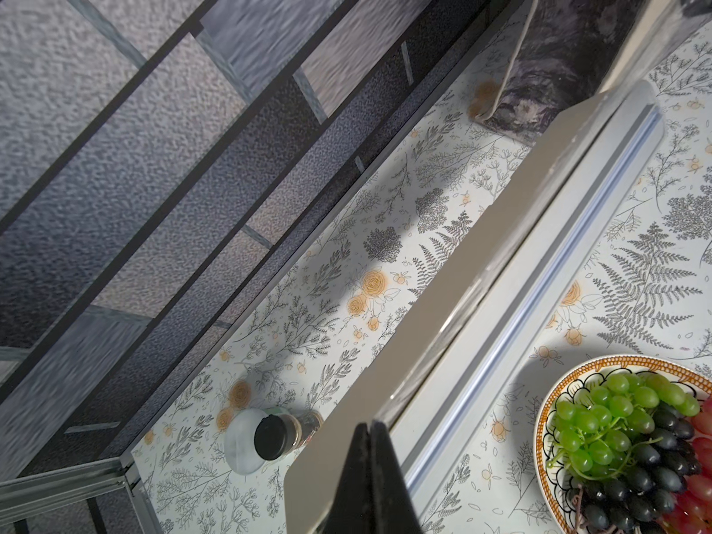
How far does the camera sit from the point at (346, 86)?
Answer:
Approx. 431 millimeters
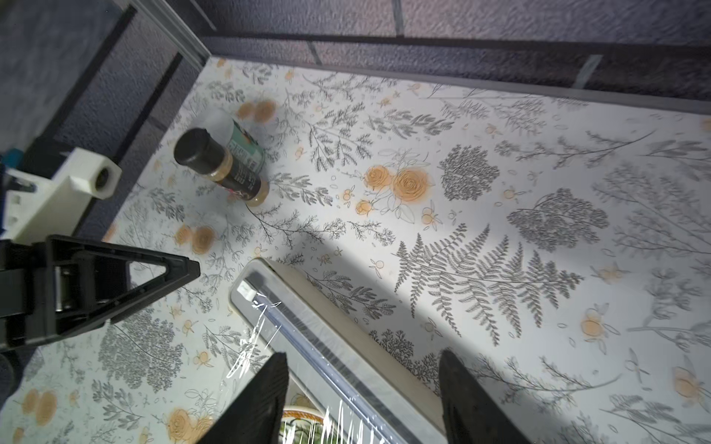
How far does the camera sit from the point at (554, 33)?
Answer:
Approx. 257 millimeters
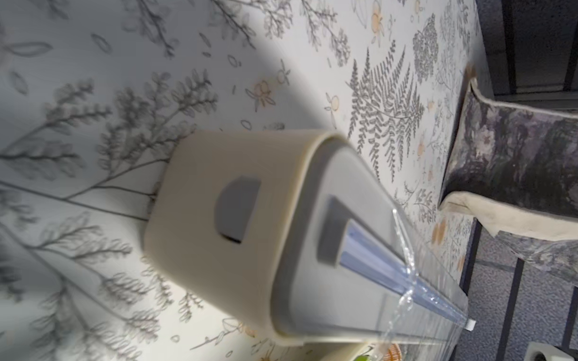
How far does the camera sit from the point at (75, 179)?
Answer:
Approx. 86 millimeters
